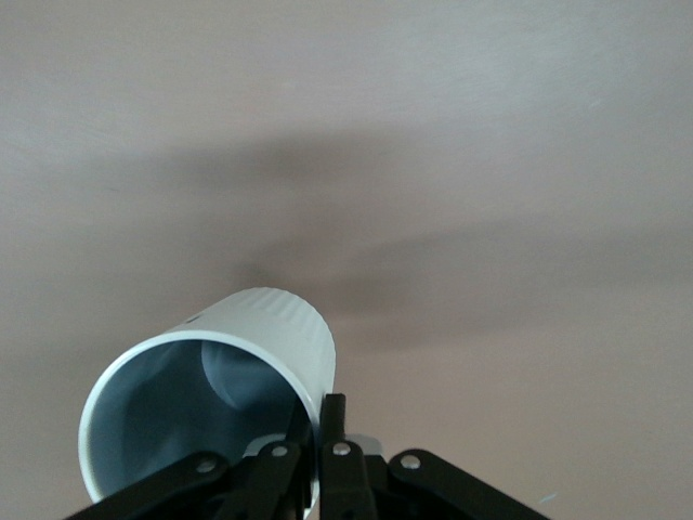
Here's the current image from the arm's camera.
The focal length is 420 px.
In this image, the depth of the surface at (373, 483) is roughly 10.8 centimeters.
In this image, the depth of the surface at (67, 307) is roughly 34.5 centimeters.
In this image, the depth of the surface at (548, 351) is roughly 32.0 centimeters.
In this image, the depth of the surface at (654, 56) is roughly 24.7 centimeters.
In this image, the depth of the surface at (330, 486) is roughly 9.4 centimeters.
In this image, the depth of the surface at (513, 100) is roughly 26.2 centimeters.
